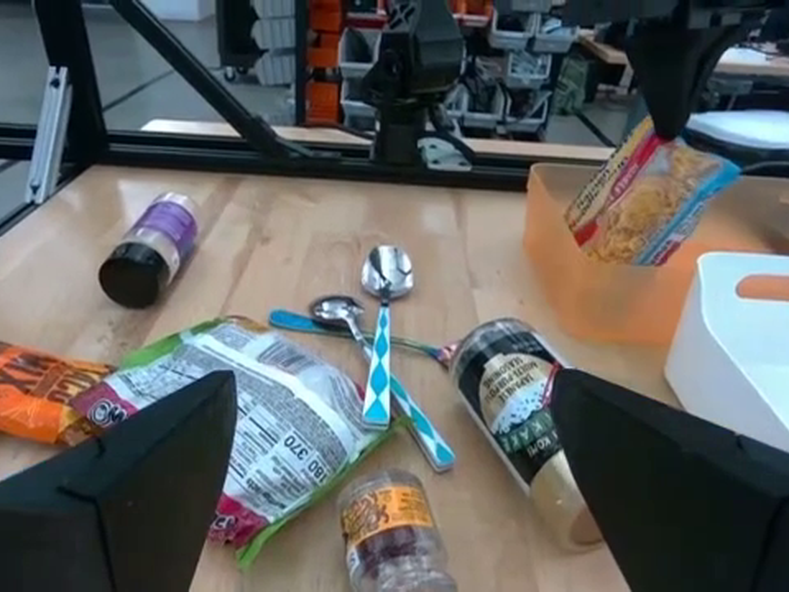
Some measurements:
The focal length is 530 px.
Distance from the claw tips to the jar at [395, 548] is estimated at 0.126 meters.
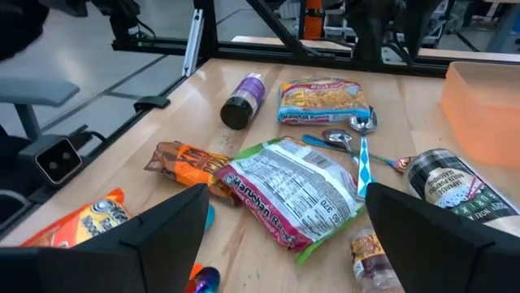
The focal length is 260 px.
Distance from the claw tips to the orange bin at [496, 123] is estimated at 0.321 meters.
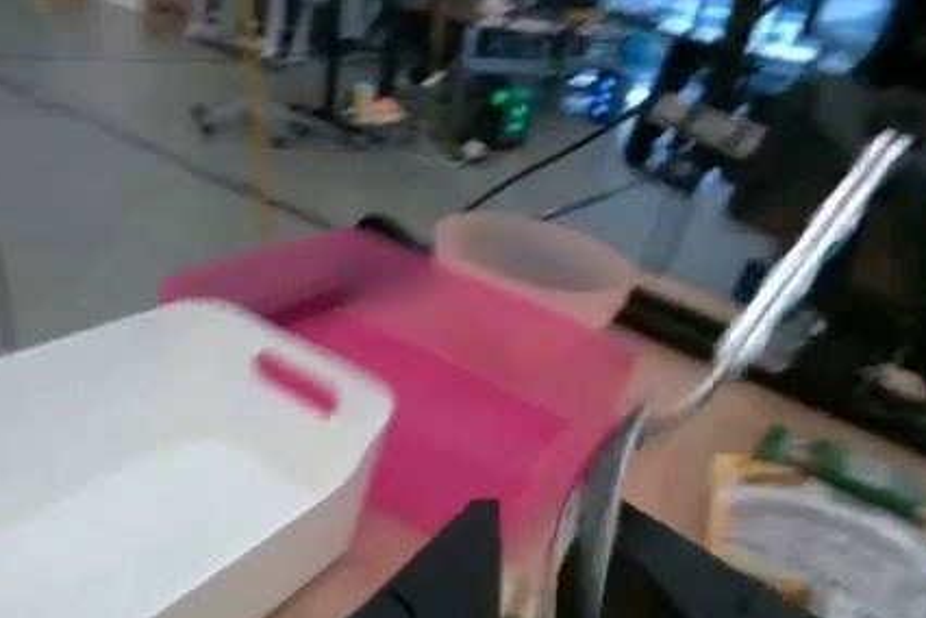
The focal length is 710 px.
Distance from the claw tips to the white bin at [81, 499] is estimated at 0.309 meters.
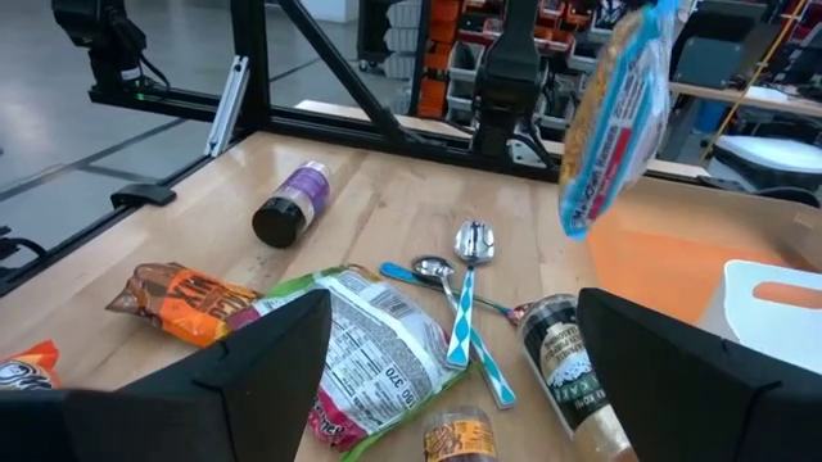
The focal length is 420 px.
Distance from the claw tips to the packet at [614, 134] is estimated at 0.183 meters.
